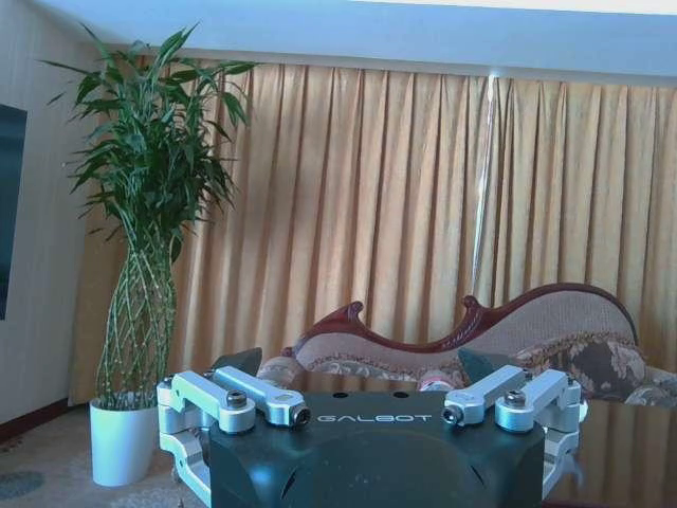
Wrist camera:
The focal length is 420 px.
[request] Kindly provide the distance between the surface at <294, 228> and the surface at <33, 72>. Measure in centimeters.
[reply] 162.2 cm
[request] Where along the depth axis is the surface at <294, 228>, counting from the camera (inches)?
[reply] 104.9 in
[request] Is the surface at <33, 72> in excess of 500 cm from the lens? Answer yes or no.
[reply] no
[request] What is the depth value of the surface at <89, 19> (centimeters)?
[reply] 221.7 cm
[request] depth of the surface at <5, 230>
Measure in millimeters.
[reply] 1824 mm
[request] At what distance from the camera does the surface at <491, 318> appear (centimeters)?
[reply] 206.5 cm
